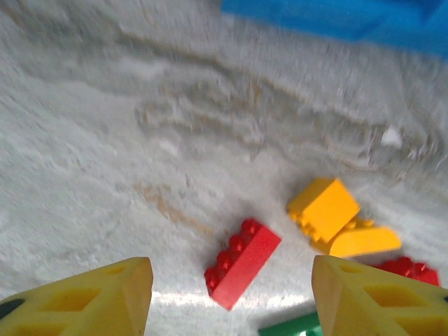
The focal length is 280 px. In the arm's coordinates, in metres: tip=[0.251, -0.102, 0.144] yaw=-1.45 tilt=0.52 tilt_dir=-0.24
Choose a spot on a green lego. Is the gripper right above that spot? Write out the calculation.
Green lego: pixel (305, 325)
Where the gripper would land: (199, 217)
Offset right in the picture ≈ 0.086 m
Offset up in the picture ≈ -0.091 m
Picture right, in the arm's axes = (cos(yaw), sin(yaw)) = (cos(-1.45), sin(-1.45)) = (0.121, -0.993)
Picture up, in the arm's axes = (-sin(yaw), cos(yaw)) = (0.993, 0.121)
Move = offset right × picture right + offset up × picture up = 0.086 × (0.121, -0.993) + (-0.091) × (0.993, 0.121) = (-0.080, -0.096) m
Goal = tip + move = (0.251, -0.102) + (-0.080, -0.096) = (0.171, -0.198) m
Length of the move = √((-0.080)² + (-0.096)²) = 0.125 m
Lined up (within 0.02 m)? 0.125 ≥ 0.02, so no
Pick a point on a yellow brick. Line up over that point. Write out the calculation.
Yellow brick: pixel (325, 206)
Where the gripper would land: (199, 217)
Offset right in the picture ≈ 0.092 m
Offset up in the picture ≈ 0.010 m
Picture right, in the arm's axes = (cos(yaw), sin(yaw)) = (cos(-1.45), sin(-1.45)) = (0.121, -0.993)
Picture up, in the arm's axes = (-sin(yaw), cos(yaw)) = (0.993, 0.121)
Move = offset right × picture right + offset up × picture up = 0.092 × (0.121, -0.993) + 0.010 × (0.993, 0.121) = (0.021, -0.090) m
Goal = tip + move = (0.251, -0.102) + (0.021, -0.090) = (0.272, -0.192) m
Length of the move = √(0.021² + (-0.090)²) = 0.092 m
Lined up to begin with (within 0.02 m)? 0.092 ≥ 0.02, so no
